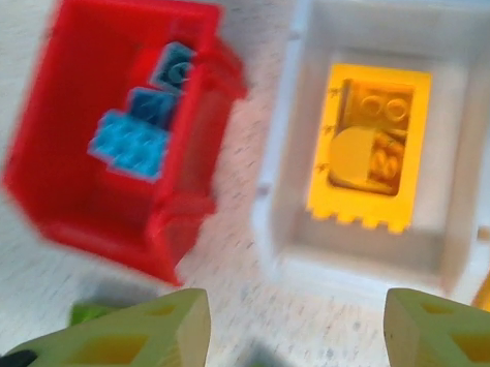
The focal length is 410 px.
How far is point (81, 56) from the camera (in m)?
0.286
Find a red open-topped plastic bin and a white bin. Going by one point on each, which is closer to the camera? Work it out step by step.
Red open-topped plastic bin: pixel (72, 175), depth ≈ 30.3 cm
White bin: pixel (402, 1), depth ≈ 21.9 cm
Comparison: 21.9 < 30.3
Closer to the camera: white bin
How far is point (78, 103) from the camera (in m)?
0.293
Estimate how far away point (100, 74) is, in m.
0.307
